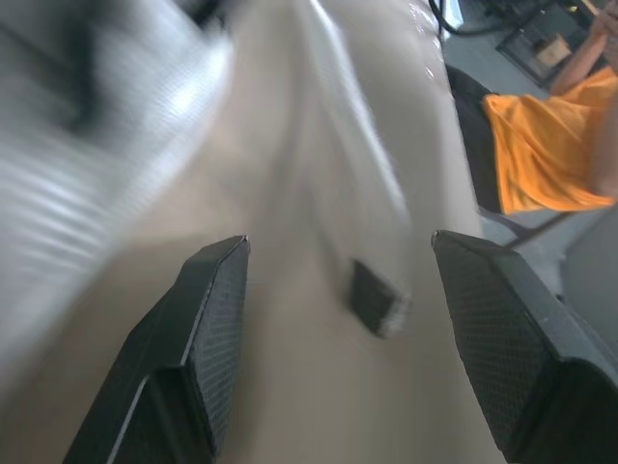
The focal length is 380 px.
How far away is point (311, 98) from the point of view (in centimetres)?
16.7

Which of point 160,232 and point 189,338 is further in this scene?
point 160,232

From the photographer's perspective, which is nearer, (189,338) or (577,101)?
(189,338)

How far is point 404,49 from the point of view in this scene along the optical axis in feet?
0.828

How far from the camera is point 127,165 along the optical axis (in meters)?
0.105

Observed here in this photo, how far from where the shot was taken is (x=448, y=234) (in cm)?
9.6

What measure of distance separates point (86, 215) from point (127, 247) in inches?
0.50

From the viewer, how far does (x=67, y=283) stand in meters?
0.082

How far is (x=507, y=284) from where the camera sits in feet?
0.222

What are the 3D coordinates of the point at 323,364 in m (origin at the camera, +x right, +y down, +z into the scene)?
(0.004, 0.039, 0.110)

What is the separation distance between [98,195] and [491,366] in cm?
9.9

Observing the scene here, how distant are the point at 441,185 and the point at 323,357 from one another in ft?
0.405

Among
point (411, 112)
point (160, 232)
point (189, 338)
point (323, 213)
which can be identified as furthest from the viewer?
point (411, 112)

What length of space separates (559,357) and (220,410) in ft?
0.188

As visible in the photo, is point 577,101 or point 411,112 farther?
point 577,101

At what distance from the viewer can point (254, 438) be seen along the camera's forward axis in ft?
0.284

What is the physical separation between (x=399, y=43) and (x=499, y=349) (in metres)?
0.235

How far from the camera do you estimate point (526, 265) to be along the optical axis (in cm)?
7.3

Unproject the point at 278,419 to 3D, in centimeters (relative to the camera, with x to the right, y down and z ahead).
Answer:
(-0.8, 4.7, 9.4)

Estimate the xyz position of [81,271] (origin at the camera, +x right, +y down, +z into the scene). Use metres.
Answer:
(-0.052, 0.010, 0.085)

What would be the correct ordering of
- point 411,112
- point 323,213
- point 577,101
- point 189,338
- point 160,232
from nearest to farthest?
point 189,338 → point 160,232 → point 323,213 → point 411,112 → point 577,101

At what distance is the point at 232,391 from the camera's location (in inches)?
3.14

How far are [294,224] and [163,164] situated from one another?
0.045m
